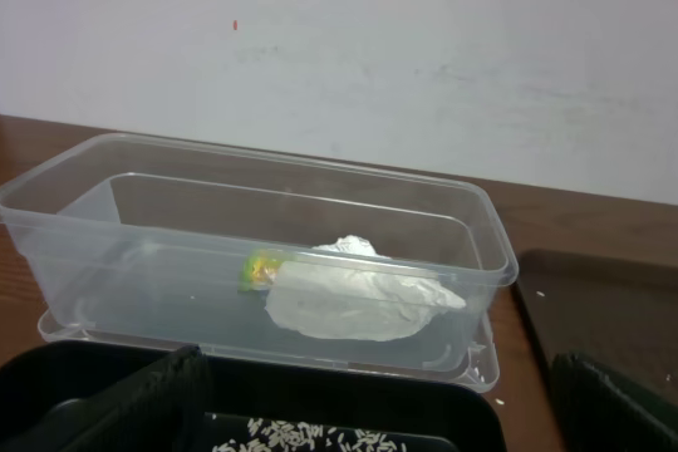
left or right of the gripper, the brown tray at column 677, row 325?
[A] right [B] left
A
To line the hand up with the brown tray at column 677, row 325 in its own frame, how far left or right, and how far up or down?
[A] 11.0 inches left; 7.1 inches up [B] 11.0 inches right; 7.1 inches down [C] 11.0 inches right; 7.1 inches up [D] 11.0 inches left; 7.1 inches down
B
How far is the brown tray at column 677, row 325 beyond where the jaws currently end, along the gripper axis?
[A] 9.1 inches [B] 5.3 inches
A
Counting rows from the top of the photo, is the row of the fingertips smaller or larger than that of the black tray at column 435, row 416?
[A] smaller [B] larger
A
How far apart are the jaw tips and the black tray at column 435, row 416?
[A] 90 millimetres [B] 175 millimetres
B
